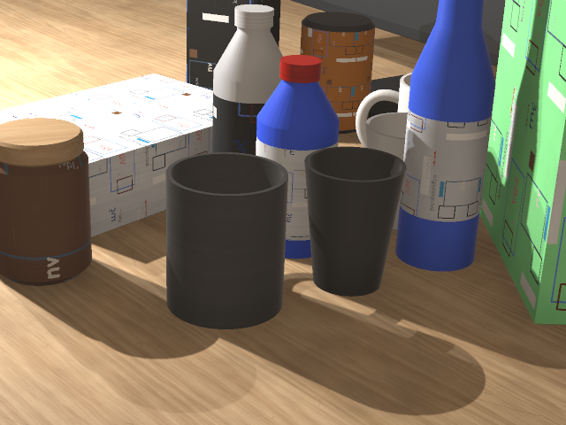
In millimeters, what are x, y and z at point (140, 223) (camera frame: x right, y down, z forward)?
(-114, 9, 821)

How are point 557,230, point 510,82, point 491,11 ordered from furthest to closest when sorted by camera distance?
1. point 491,11
2. point 510,82
3. point 557,230

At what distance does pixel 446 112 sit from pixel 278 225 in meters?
0.149

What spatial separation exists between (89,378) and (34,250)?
127 mm

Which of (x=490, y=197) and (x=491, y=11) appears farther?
(x=491, y=11)

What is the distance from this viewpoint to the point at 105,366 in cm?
62.3

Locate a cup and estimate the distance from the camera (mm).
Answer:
(351,216), 688 mm

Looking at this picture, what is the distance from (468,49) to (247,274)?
218 mm

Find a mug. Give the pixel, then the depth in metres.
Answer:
(225, 239), 0.645 metres

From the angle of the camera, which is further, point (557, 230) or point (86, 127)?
point (86, 127)

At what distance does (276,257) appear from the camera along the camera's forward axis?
0.670 metres

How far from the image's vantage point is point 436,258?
0.758 meters

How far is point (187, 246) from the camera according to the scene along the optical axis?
0.655 meters

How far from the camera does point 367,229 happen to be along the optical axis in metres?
0.694

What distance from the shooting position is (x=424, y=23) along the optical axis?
3.623ft

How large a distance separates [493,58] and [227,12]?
0.889 feet

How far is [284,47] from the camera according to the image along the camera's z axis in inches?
54.02

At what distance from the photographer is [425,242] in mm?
755

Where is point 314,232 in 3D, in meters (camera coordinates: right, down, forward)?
(0.022, 0.014, 0.712)
